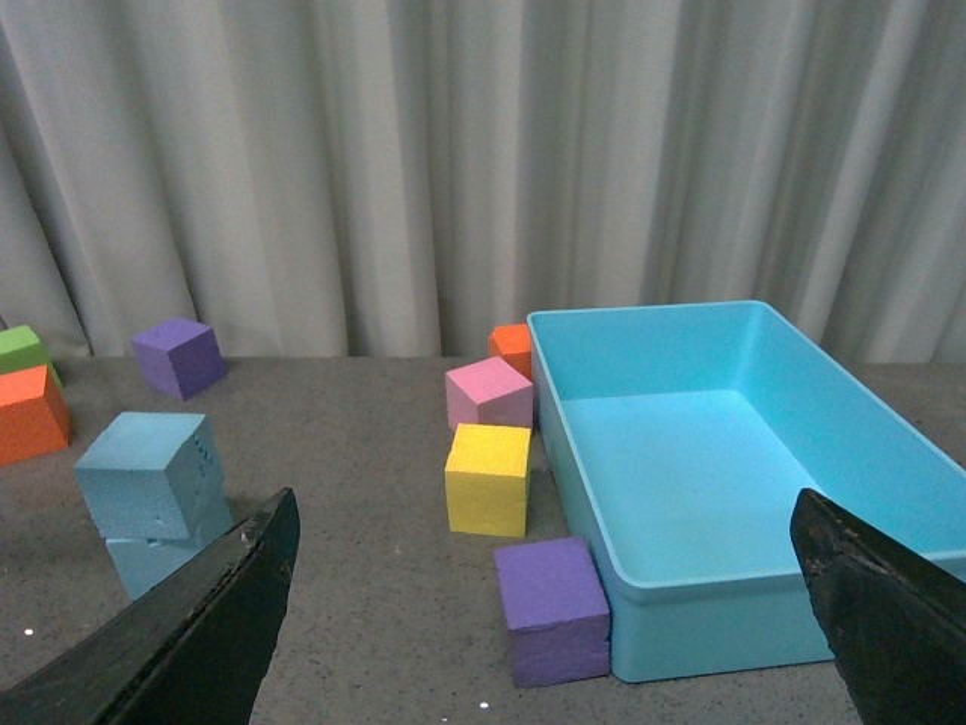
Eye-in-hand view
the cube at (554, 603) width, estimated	6 centimeters.
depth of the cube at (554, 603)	34 centimeters.
